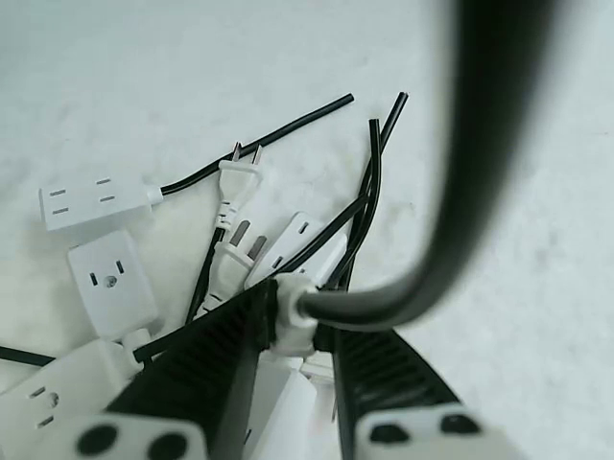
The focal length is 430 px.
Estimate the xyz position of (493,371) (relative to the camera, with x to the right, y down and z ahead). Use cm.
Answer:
(8.3, 6.4, 18.9)

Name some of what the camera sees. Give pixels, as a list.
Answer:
- thick black cable (481, 191)

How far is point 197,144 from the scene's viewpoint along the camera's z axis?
0.264 meters

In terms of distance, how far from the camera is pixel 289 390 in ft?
0.546

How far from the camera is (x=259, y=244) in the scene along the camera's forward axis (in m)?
0.220

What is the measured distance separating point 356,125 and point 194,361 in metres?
0.199

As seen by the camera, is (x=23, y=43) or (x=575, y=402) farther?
(x=23, y=43)

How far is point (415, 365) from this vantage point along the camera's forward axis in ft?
0.306

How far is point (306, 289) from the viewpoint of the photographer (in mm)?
119

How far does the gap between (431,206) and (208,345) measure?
164mm

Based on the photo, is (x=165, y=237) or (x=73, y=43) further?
(x=73, y=43)

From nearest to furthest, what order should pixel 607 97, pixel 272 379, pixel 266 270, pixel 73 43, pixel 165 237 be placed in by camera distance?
pixel 272 379 → pixel 266 270 → pixel 165 237 → pixel 607 97 → pixel 73 43

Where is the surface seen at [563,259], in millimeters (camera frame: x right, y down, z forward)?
(128, 18, 215)

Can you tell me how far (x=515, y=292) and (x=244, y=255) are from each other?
13.0 centimetres

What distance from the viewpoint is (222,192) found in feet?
0.780

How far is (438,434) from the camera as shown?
2.85 inches

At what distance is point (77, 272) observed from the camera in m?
0.200

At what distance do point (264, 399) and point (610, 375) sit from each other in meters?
0.149
